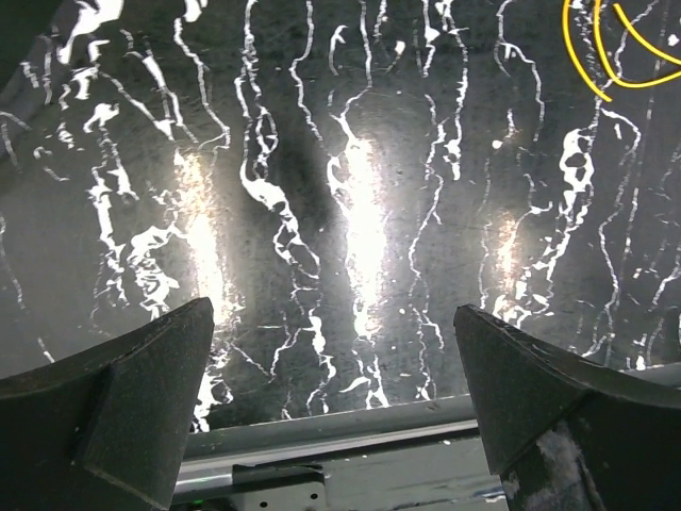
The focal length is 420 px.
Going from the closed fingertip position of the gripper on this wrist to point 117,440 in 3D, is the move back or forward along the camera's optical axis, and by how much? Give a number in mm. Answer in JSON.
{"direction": "back", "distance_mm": 66}

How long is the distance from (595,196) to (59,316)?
0.382m

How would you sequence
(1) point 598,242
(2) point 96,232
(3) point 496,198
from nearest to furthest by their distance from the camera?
(2) point 96,232 < (3) point 496,198 < (1) point 598,242

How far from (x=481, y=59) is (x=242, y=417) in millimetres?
301

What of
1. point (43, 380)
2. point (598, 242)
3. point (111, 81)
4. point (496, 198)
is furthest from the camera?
point (598, 242)

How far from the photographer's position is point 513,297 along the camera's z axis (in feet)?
1.035

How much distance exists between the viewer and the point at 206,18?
9.21 inches

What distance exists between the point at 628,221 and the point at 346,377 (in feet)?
0.801

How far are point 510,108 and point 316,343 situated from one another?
0.210 metres

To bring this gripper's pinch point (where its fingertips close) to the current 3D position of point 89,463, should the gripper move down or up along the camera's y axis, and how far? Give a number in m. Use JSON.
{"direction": "down", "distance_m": 0.017}

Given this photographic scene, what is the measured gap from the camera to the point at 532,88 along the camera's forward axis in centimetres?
27.2

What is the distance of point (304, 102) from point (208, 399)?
0.219 m

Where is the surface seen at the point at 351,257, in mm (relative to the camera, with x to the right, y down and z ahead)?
(7, -2, 288)

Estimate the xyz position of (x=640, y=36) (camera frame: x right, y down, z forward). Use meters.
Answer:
(0.197, -0.147, 0.271)

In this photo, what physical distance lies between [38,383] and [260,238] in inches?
8.13

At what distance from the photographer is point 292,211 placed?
273mm

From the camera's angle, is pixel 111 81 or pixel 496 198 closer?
pixel 111 81

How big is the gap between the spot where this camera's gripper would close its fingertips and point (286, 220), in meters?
0.137

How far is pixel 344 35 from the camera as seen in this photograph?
24.7cm

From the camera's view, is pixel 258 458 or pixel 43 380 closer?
pixel 43 380

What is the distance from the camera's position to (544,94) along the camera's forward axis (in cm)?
27.4

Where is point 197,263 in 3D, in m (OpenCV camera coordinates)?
(-0.095, 0.003, 0.273)

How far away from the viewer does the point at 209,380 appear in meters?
0.299

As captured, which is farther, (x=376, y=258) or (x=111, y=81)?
(x=376, y=258)

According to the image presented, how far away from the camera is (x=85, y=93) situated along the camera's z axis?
236 mm

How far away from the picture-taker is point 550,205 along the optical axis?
298mm

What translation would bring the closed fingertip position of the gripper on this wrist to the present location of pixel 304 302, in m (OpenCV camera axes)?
(-0.024, 0.011, 0.143)
